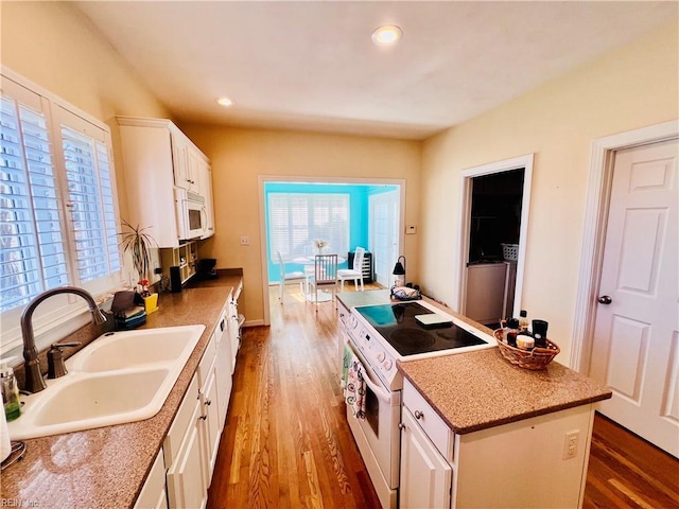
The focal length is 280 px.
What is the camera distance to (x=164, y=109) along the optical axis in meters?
2.78

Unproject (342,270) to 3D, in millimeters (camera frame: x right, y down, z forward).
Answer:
(50, 313, 5359)

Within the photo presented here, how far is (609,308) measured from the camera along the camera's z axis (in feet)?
6.66

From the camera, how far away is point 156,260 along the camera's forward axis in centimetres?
244

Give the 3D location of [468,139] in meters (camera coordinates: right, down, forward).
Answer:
(1.47, -1.31, 3.21)

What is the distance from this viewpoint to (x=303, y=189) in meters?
6.34

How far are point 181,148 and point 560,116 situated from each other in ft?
9.90

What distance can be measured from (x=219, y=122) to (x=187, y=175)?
3.93 ft

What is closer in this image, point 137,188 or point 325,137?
point 137,188

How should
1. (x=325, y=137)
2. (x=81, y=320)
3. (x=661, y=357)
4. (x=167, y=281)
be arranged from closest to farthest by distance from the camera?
(x=81, y=320), (x=661, y=357), (x=167, y=281), (x=325, y=137)

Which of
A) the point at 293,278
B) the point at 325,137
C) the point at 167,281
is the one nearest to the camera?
the point at 167,281

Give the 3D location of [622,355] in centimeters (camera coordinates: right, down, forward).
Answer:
(197, 71, 197)

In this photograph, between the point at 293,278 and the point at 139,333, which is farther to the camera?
the point at 293,278

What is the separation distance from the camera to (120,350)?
1521 millimetres

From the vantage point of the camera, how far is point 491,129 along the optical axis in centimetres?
289

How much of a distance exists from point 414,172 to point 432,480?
372 cm

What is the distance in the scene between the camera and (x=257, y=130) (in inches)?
136

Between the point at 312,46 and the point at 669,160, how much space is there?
90.6 inches

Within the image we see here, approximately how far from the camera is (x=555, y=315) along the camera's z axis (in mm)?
2338

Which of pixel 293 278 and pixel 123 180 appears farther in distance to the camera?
pixel 293 278

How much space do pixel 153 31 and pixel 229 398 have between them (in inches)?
102

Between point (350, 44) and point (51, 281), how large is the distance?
205 cm

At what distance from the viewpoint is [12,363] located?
1042mm
